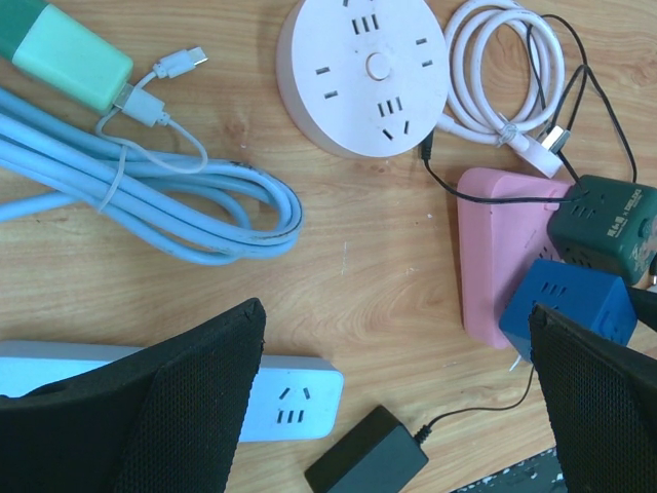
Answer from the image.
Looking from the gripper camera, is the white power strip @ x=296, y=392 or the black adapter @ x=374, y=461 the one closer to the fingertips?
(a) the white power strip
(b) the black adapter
a
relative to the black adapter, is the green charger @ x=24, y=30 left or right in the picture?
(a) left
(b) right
a
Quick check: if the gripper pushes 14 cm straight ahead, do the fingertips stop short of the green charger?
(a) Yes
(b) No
b
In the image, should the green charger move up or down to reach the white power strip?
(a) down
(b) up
a
